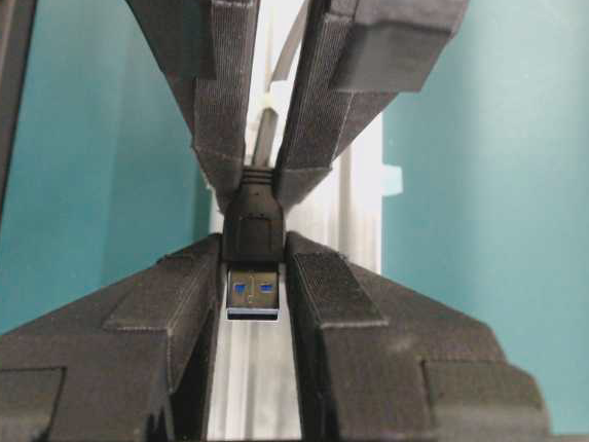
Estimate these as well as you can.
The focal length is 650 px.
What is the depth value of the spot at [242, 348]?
22.1 centimetres

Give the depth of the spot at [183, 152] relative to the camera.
26.3 centimetres

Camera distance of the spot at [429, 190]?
26.0 centimetres

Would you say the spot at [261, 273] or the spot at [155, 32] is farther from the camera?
The spot at [261, 273]

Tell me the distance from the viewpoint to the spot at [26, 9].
27.2 centimetres

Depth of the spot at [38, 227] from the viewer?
25.4 centimetres

